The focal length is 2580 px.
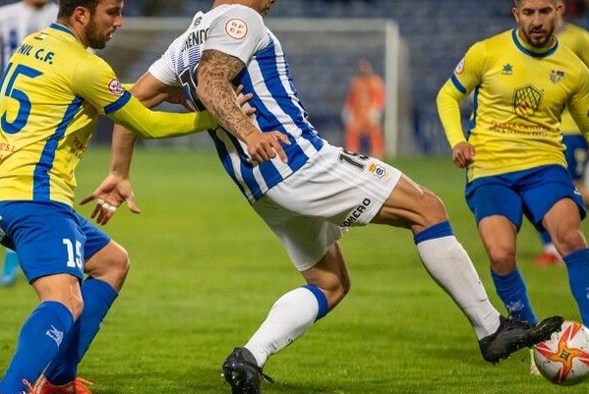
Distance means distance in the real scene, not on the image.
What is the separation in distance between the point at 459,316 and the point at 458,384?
5128mm

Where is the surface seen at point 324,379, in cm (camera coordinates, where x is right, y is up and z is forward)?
(16, -96, 1356)

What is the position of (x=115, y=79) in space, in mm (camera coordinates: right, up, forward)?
(-788, 520, 11343)

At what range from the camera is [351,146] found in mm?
56804

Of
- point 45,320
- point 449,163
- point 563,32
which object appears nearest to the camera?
point 45,320

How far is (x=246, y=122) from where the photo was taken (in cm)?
1118

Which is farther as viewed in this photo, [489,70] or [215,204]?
[215,204]

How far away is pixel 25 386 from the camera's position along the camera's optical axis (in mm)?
10867

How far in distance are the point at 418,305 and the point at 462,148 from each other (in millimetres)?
5522

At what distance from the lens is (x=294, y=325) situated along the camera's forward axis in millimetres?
12269

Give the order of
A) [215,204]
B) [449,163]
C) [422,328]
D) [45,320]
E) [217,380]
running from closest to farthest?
1. [45,320]
2. [217,380]
3. [422,328]
4. [215,204]
5. [449,163]

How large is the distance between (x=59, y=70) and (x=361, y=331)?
6.20 meters

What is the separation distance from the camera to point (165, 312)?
1865 cm

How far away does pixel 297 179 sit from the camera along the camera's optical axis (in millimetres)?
11687

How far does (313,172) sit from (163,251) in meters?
14.7

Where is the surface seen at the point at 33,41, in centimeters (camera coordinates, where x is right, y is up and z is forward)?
(-118, 70, 1162)

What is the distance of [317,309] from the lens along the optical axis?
12.5 metres

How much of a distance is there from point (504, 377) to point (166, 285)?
786cm

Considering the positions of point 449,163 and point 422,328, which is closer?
point 422,328

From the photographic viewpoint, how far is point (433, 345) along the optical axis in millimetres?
16113

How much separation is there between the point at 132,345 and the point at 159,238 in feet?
41.3

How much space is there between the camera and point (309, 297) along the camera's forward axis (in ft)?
41.0

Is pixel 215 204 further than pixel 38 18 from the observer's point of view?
Yes
